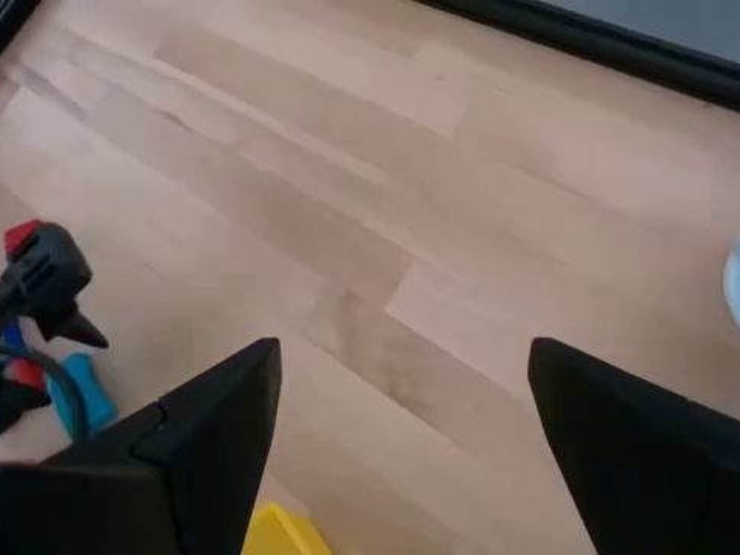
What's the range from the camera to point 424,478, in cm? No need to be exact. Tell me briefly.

Maybe 33 cm.

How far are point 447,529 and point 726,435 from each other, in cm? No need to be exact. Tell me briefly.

29 cm or so.

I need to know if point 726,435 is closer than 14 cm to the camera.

yes

